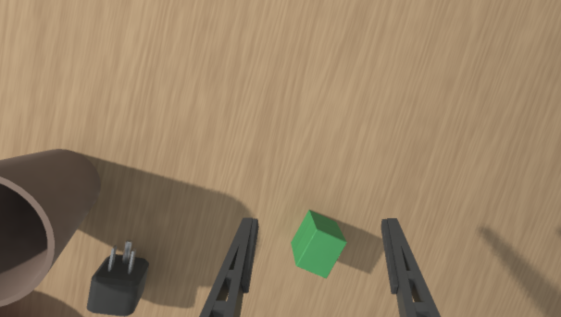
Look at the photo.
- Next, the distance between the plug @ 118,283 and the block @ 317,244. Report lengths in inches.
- 5 inches
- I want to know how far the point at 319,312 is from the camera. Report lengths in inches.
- 13 inches
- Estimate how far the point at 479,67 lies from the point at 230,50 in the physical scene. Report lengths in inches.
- 7 inches
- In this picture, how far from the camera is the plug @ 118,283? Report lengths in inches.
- 11 inches
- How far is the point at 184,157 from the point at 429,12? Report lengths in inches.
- 8 inches
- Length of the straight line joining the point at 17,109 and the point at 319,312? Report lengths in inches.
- 11 inches
